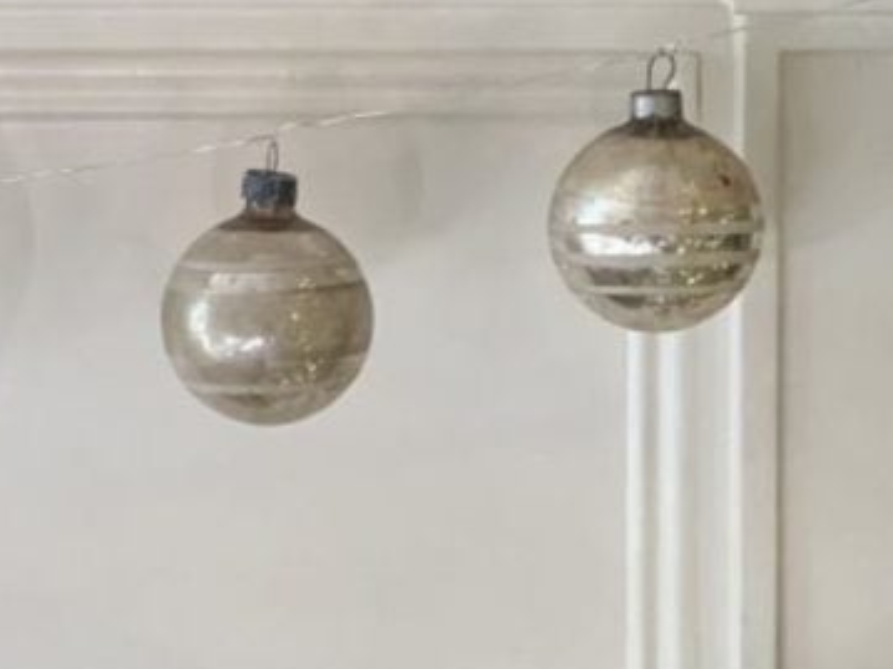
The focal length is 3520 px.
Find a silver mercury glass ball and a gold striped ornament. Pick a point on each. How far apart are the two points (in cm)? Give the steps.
Silver mercury glass ball: at (267, 312), depth ≈ 101.9 cm
Gold striped ornament: at (657, 217), depth ≈ 101.5 cm
Difference in the image plane ≈ 11.6 cm
Depth difference = 101.9 - 101.5 = 0.4 cm
Total distance = sqrt(difference in the image plane^2 + depth difference^2) = sqrt(11.6^2 + 0.4^2) = 11.6 cm
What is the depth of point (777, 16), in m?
1.102
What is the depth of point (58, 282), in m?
1.126
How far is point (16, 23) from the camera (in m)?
1.105
